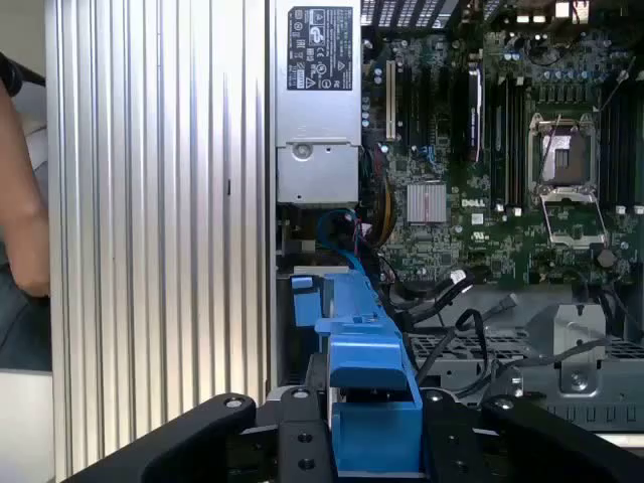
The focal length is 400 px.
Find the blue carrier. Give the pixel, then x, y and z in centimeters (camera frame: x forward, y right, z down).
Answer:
(369, 354), at (11.2, 1.3, 3.1)

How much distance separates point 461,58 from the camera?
428 millimetres

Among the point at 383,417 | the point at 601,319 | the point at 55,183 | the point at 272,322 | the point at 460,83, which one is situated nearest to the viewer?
the point at 383,417

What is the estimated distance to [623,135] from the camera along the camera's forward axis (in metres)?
0.434

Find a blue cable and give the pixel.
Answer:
(352, 260)

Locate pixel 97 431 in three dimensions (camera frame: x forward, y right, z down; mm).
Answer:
(487, -280, 229)

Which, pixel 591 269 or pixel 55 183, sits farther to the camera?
pixel 55 183

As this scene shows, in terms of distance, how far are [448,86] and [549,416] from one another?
413mm

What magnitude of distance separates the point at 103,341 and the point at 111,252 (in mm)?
110

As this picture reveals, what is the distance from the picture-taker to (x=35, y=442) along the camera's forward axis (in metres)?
0.588

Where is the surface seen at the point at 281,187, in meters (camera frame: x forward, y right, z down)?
(0.307, -0.032, -0.045)

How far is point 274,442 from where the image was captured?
0.102 metres

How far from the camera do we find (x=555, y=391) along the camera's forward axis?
37.4 centimetres

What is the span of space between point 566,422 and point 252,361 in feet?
1.381

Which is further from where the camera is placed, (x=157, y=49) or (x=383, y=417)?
(x=157, y=49)

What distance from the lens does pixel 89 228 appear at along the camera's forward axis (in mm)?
478

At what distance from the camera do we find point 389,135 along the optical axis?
17.14 inches

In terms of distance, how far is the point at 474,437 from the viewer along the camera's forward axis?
0.311 feet
